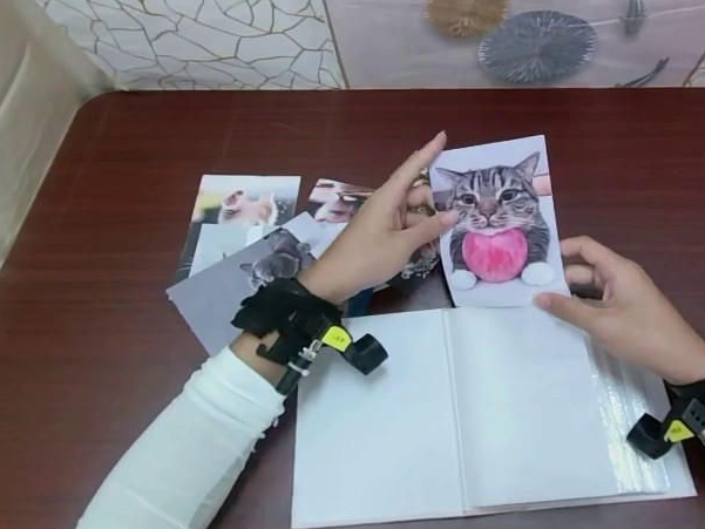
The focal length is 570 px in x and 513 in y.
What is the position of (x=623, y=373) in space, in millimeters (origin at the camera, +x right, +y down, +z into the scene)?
(220, 100, 447)

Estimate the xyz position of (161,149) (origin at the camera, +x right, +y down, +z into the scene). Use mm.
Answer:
(-209, -142, 657)

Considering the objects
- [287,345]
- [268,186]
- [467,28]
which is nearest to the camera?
[287,345]

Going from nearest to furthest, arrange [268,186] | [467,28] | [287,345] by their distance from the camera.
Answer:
[287,345] < [467,28] < [268,186]

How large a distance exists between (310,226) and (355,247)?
0.444ft

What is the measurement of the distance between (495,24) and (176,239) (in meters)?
0.39

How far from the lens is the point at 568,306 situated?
41.4 cm

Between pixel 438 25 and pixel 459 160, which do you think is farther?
pixel 438 25

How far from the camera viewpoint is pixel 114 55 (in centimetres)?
62.7

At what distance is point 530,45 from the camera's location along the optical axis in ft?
1.79

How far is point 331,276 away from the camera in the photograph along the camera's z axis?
45.2 cm

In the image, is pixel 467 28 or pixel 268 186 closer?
pixel 467 28

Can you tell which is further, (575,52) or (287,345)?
(575,52)

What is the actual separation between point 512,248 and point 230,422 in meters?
0.25

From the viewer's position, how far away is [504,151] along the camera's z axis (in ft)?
1.48

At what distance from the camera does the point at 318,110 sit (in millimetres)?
658

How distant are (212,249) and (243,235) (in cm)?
3.2

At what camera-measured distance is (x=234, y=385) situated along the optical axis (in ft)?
1.42

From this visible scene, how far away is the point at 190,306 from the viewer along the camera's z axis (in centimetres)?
55.7

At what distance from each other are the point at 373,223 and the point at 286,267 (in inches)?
5.46

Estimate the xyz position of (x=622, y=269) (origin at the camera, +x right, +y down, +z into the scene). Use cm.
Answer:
(19.3, 0.6, 38.8)

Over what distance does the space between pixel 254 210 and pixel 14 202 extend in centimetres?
23.8

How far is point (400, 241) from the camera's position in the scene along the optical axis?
0.46 meters
